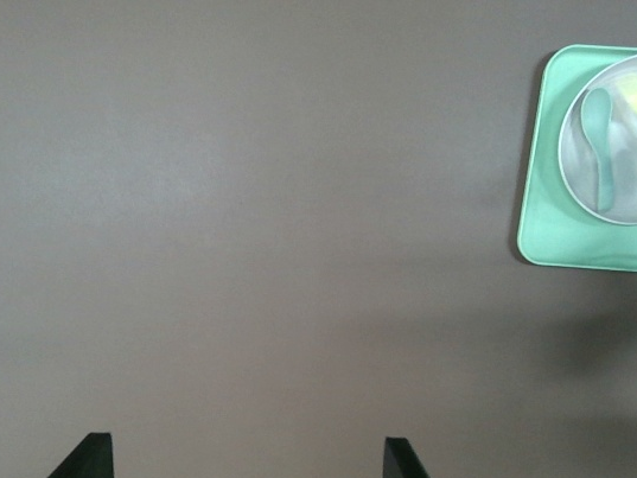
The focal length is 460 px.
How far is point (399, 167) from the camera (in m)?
0.59
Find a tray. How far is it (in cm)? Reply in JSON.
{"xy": [560, 236], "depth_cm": 59.4}
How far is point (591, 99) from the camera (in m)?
0.56
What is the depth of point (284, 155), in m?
0.59
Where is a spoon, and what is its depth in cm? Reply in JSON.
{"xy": [597, 103], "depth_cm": 56.6}
